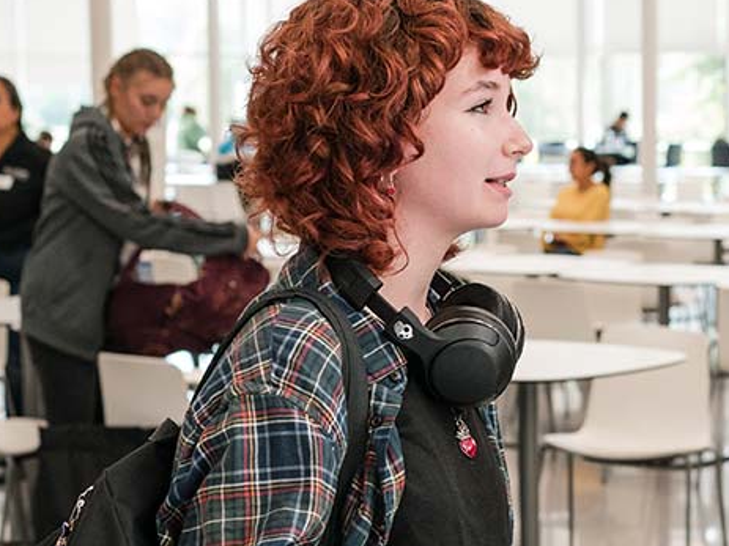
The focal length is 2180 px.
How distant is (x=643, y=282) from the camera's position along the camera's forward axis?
8.38 meters

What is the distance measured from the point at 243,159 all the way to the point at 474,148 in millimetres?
230

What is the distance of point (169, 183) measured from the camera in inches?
815

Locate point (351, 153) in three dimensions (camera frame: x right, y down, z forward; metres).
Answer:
(-0.01, -0.10, 1.75)

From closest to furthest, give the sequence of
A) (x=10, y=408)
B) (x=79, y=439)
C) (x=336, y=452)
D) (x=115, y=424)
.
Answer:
(x=336, y=452) < (x=79, y=439) < (x=115, y=424) < (x=10, y=408)

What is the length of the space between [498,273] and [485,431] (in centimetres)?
753

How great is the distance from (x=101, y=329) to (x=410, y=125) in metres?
4.42

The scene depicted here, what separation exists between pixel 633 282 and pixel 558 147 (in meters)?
17.4

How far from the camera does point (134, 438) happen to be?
16.7 feet

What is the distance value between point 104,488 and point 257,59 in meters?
0.39

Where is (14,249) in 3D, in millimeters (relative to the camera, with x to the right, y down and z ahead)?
(-1397, -95, 8655)

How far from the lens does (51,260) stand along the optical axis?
240 inches

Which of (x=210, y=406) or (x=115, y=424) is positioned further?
(x=115, y=424)

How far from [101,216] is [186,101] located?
20.2 m

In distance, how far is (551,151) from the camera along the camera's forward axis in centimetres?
2573

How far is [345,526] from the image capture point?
5.66 feet

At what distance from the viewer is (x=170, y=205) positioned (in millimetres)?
6075

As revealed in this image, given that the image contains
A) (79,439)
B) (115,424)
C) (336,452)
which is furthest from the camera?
(115,424)

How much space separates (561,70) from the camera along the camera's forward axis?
85.0 ft

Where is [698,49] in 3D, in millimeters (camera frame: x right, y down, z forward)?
(3680, -2474, 24652)

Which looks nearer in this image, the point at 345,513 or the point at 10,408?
the point at 345,513

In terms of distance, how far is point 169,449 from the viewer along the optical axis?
174 centimetres

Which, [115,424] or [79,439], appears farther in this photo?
[115,424]
